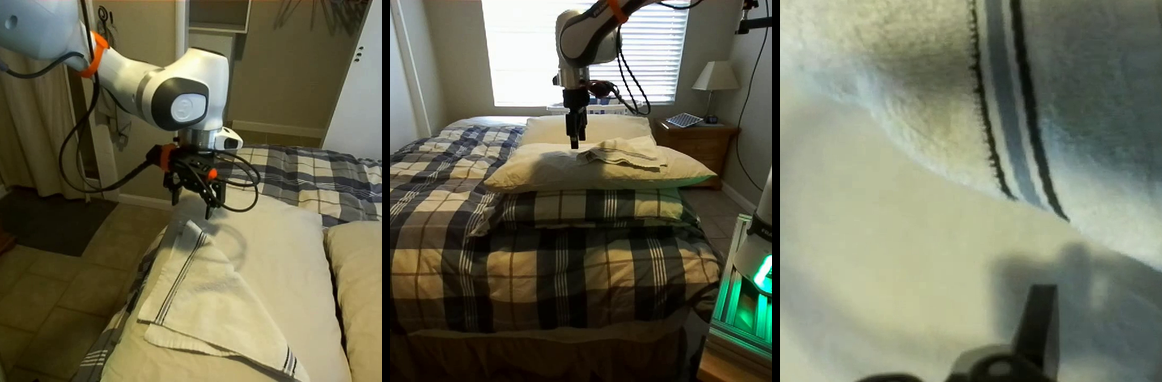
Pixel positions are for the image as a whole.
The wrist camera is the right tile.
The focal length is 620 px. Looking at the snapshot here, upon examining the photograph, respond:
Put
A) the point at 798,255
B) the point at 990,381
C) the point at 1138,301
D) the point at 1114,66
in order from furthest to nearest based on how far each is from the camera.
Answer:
1. the point at 798,255
2. the point at 1138,301
3. the point at 1114,66
4. the point at 990,381

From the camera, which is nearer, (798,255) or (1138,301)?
(1138,301)

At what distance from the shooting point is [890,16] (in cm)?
18.9

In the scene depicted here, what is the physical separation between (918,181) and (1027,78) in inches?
2.10

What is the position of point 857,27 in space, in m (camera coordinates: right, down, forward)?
(-0.031, -0.047, 0.191)

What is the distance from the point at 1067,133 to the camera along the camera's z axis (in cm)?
18.3

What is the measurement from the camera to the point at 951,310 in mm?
221

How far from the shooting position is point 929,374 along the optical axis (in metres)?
0.228

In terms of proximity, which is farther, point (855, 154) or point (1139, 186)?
point (855, 154)

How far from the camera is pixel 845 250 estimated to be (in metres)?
0.224

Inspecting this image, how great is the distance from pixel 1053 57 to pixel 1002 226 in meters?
0.060

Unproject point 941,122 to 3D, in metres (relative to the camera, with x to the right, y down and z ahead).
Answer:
(-0.008, -0.020, 0.190)

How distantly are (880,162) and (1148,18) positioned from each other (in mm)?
97

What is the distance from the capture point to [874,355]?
0.231m

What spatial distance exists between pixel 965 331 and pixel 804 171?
0.247ft

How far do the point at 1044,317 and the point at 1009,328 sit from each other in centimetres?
8.7

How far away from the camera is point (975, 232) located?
0.213 m

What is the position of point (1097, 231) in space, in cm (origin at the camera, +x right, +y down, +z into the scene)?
(3.9, 1.2, 18.8)

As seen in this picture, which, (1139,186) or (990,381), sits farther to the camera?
(1139,186)

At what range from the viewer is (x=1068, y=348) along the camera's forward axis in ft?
0.708

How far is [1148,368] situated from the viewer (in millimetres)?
211

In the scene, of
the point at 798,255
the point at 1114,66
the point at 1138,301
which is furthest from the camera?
the point at 798,255

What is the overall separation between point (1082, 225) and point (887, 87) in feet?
0.231
